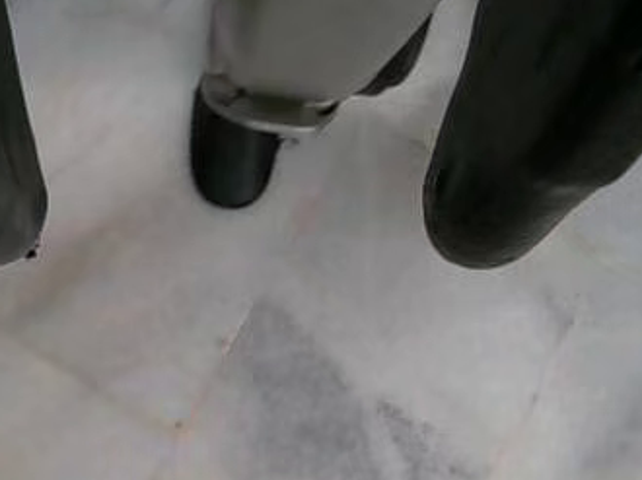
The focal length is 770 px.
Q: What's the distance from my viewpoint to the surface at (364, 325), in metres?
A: 0.666
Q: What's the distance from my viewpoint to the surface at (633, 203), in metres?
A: 0.715
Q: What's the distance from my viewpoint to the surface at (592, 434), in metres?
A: 0.686
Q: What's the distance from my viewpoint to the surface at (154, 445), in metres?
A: 0.618
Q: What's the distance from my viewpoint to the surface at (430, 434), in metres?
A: 0.672
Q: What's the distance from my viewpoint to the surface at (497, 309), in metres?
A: 0.692
